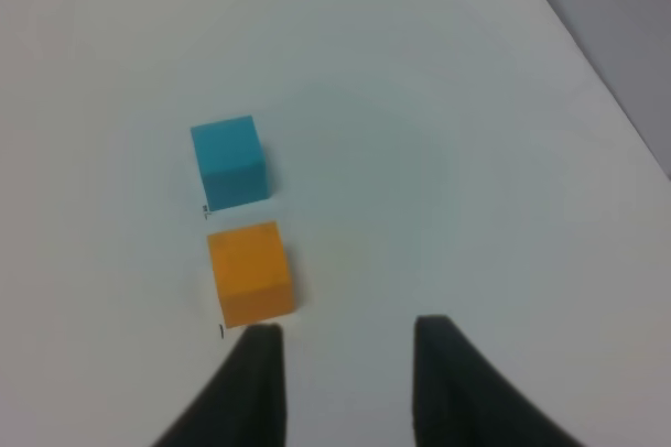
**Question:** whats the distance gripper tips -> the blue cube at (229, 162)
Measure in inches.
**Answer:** 12.0 inches.

